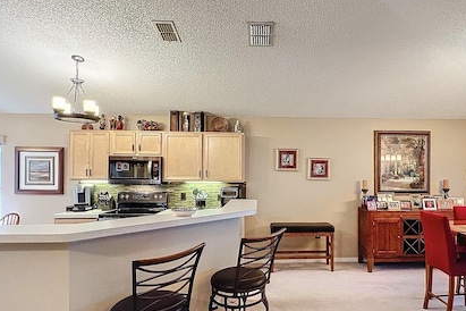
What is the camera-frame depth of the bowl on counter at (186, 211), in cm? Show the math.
Opposite edges: (172, 210), (197, 210)
Physical span across the line of sight ≈ 19.9 cm
Span in pixels = 197 - 172 = 25 px
Focal length ≈ 330 px
Distance from the camera = focal length * physical span / span in pixels = 330 * 19.9 / 25 = 262.7 cm
